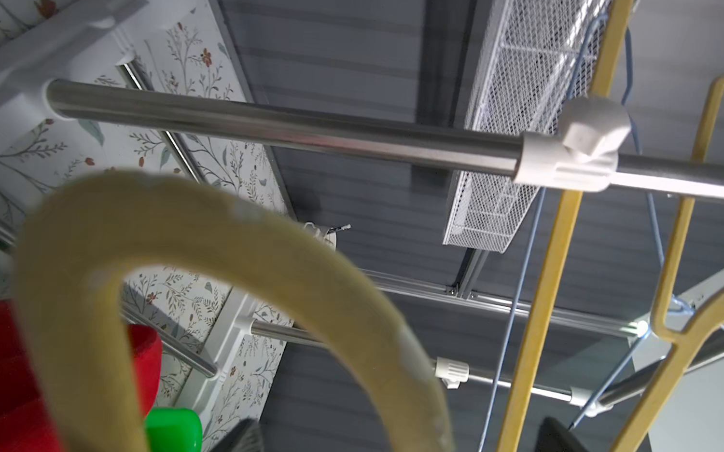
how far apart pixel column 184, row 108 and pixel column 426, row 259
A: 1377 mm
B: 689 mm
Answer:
B: 689 mm
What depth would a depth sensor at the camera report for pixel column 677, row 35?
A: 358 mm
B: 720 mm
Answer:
A: 358 mm
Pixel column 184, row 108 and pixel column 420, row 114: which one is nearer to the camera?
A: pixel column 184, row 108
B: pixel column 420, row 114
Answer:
A: pixel column 184, row 108
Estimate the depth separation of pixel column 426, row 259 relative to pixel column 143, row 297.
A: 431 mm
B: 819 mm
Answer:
A: 431 mm
